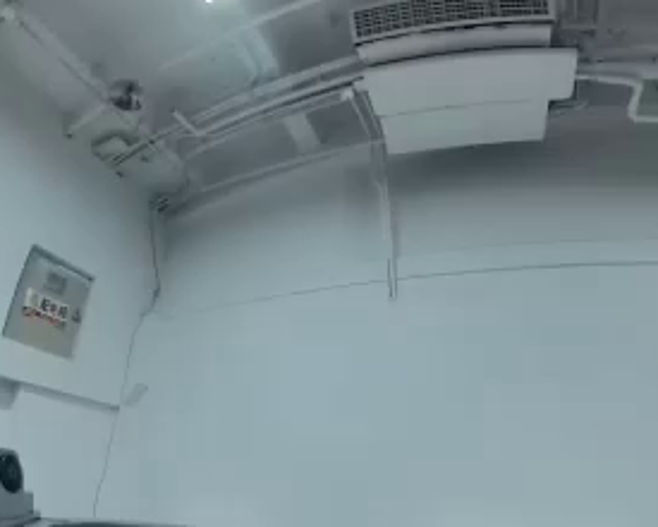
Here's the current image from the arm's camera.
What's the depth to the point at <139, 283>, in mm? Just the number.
2527
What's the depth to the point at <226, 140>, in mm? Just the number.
2431
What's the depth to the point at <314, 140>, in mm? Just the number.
2531
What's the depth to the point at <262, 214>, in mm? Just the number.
2579
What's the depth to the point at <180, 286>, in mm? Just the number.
2548
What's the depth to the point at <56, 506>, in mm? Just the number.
1529
